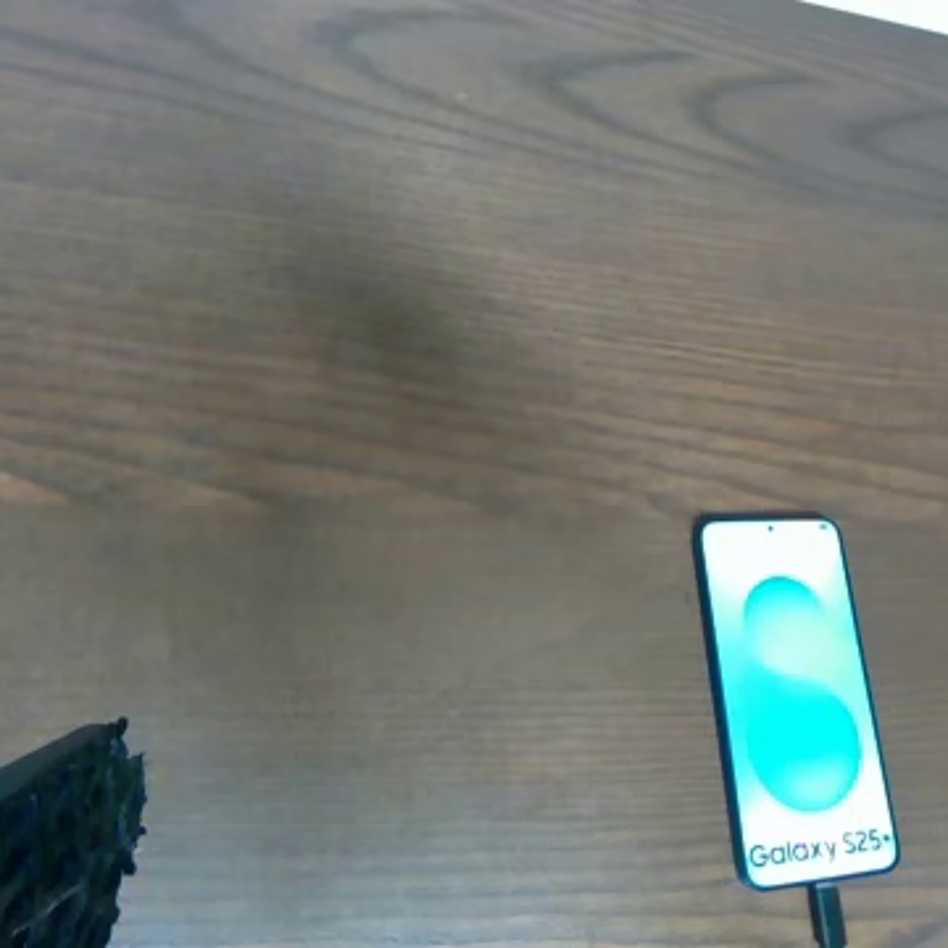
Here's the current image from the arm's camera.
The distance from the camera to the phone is 388 millimetres.
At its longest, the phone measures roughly 159 millimetres.
